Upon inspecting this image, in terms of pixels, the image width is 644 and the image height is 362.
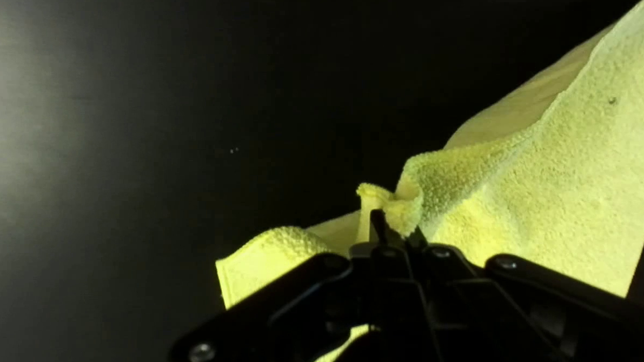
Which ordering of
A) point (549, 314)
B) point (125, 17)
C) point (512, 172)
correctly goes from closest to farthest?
point (549, 314)
point (125, 17)
point (512, 172)

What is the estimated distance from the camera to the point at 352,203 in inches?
11.25

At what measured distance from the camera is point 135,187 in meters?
0.252

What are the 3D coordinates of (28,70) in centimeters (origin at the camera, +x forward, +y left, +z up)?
(21.2, 15.7, 5.9)

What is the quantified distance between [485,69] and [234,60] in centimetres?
15.8

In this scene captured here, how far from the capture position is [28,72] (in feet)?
0.699

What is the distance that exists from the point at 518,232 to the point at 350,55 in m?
0.163

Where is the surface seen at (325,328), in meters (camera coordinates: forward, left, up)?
(0.123, -0.001, -0.046)

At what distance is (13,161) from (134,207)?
0.230 feet

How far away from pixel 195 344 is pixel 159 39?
18.2 cm

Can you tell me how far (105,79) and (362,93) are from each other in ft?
0.488

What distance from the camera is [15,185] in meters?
0.239

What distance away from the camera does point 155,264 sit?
0.281 metres

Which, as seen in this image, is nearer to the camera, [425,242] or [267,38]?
[425,242]

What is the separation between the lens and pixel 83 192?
249mm

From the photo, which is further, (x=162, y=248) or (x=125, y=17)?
(x=162, y=248)

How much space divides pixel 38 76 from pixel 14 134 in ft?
0.127

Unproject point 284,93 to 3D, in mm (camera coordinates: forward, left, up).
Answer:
(241, 23, 53)

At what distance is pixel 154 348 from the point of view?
31.1 centimetres

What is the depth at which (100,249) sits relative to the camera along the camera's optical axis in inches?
10.56

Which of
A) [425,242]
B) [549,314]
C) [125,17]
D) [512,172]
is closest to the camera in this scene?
[549,314]

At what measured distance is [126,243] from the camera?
26.9 centimetres

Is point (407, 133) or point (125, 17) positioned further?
point (407, 133)
